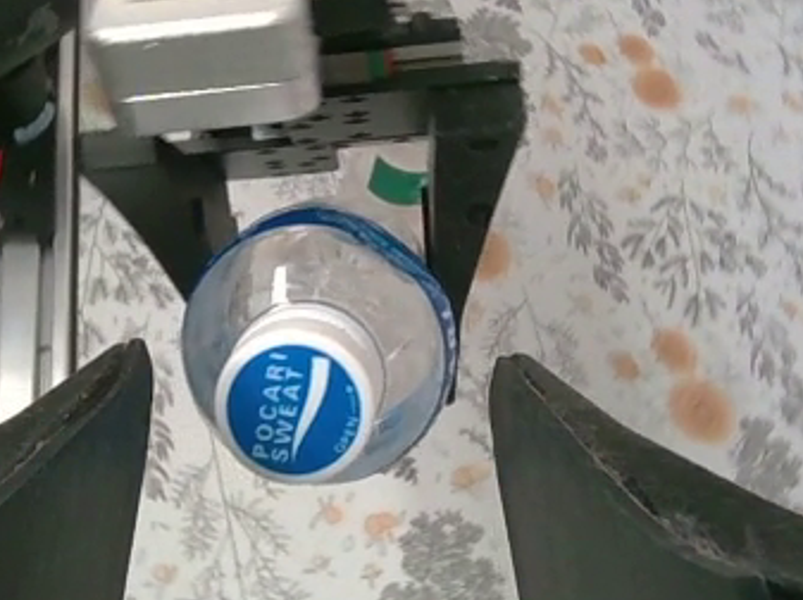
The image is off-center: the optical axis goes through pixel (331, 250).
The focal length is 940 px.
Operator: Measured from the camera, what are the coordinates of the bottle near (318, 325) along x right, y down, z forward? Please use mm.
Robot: [-2, 14, 174]
